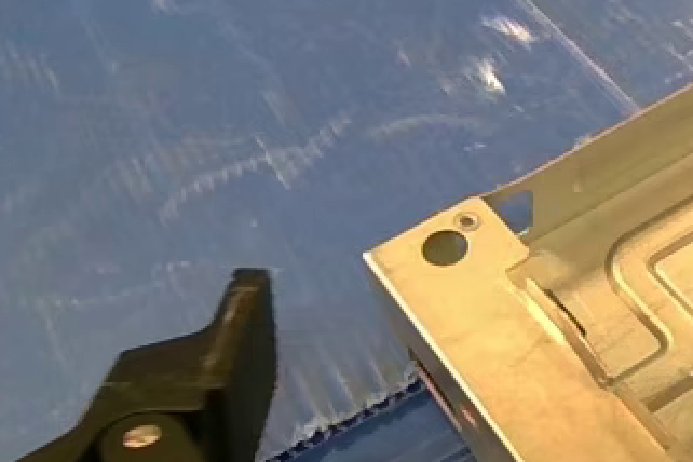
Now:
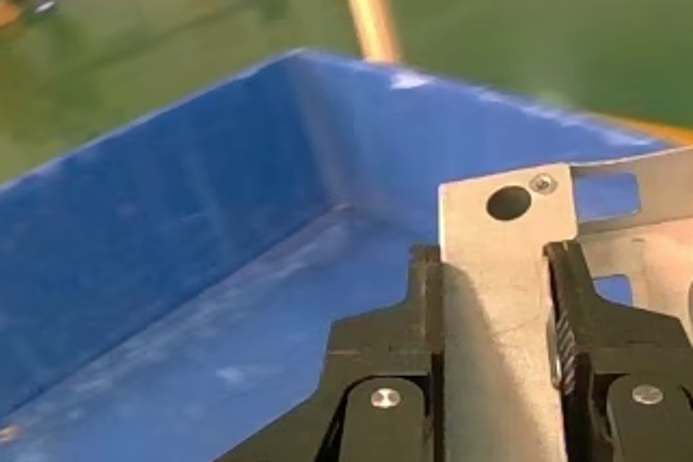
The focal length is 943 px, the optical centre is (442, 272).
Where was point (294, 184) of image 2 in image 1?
out of view
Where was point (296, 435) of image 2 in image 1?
on the gripper
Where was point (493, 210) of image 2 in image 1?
moved
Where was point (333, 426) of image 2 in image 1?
on the gripper
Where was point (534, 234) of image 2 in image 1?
moved
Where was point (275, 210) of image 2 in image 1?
out of view
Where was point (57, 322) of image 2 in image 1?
out of view
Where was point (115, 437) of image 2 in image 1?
out of view
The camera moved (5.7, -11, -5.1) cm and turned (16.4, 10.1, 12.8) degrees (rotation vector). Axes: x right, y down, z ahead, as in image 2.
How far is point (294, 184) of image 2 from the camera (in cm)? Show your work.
In image 1: out of view, so can't triangulate
Estimated depth ≈ 45.8 cm
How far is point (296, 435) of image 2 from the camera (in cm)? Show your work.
In image 1: it moves with the camera, so can't triangulate
Estimated depth ≈ 11.7 cm
